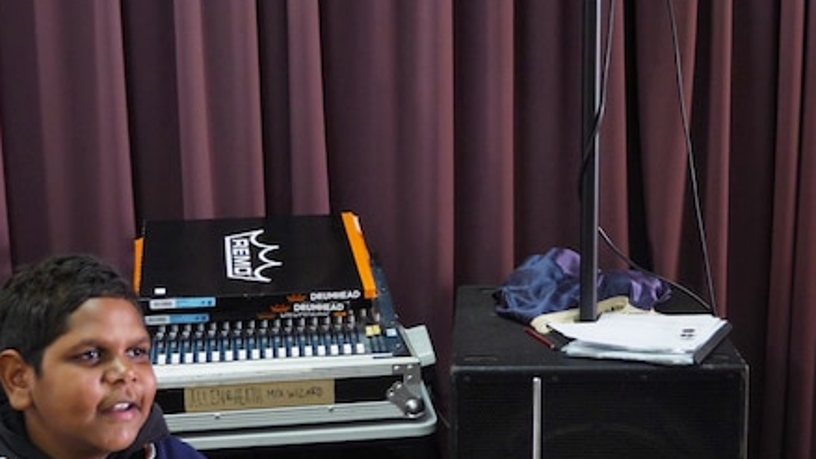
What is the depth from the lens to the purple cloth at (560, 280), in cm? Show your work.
Edge pixels: (495, 303), (669, 285)
True size parallel to the image plane ≈ 29.9 cm
Size in pixels = √((669 - 495)² + (303 - 285)²) = 175 px
Focal length ≈ 1390 px
Distance from the camera = focal length × true size / size in pixels = 1390 × 29.9 / 175 = 237.5 cm
